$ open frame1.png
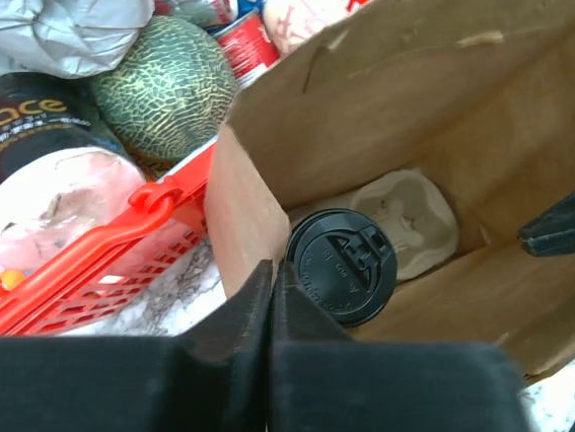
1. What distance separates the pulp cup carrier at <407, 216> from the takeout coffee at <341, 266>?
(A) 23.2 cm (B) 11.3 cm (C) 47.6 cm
B
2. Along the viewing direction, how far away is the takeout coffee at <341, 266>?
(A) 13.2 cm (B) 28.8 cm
B
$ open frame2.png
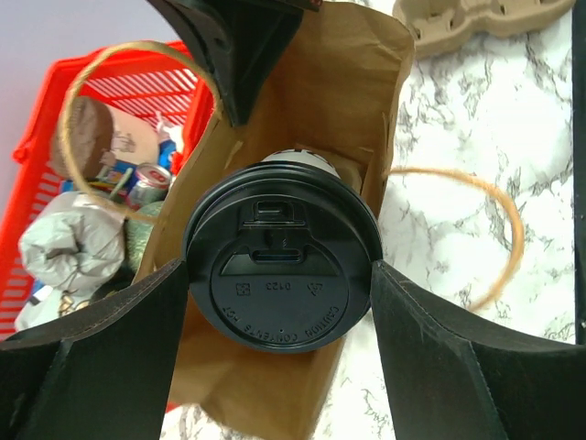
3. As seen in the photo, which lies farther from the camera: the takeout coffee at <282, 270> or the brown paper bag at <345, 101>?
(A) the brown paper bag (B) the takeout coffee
A
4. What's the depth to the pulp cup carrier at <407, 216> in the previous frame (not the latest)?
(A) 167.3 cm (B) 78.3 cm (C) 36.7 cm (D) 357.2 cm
C
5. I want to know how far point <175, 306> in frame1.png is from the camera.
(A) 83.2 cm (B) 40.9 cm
B
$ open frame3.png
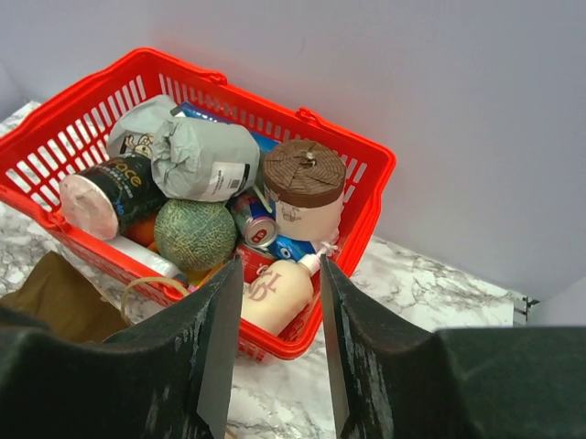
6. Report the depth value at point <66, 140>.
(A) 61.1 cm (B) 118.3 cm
A
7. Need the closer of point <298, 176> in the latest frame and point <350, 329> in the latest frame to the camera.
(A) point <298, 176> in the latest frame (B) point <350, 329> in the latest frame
B
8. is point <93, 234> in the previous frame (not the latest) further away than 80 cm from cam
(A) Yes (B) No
B
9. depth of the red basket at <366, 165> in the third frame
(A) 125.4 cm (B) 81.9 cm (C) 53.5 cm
C
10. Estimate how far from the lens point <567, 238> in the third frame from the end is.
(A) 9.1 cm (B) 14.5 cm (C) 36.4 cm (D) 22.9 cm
B
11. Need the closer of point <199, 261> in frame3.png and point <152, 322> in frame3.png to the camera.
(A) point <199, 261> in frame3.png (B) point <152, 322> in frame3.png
B
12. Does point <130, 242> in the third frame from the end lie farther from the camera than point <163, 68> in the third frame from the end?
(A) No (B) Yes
A
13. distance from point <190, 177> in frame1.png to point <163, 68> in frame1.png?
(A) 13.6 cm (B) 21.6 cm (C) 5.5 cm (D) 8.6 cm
A
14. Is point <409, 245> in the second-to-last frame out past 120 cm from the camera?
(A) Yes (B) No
B
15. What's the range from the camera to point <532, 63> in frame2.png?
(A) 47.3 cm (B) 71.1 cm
A
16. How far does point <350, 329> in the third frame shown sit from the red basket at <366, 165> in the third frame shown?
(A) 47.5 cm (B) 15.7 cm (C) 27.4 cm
A
